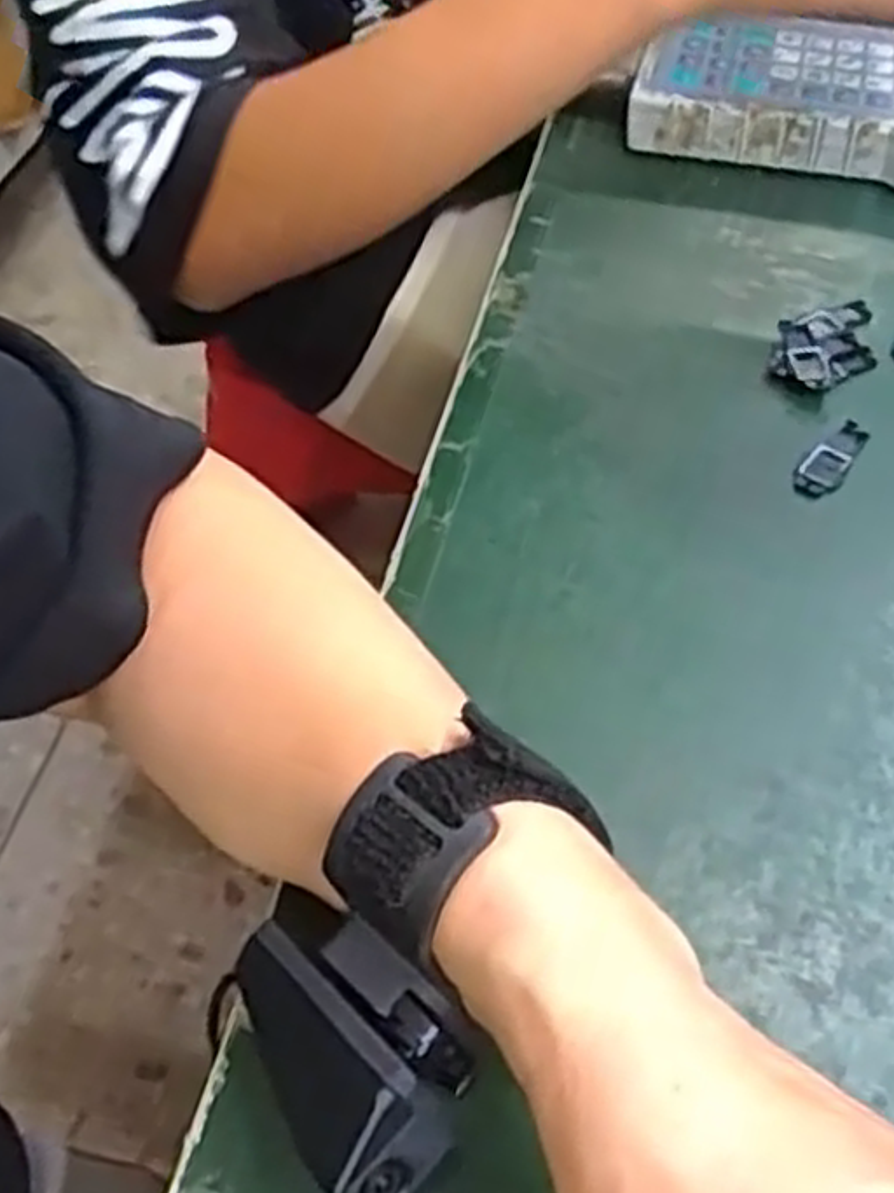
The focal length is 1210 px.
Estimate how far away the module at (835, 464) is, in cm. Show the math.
Endpoints: (858, 424), (803, 496)
Real size ≈ 3.3 cm
Apparent size = √((858 - 803)² + (496 - 424)²) = 91 px
Distance from the camera = focal length · real size / apparent size = 1210 · 3.3 / 91 = 43.9 cm
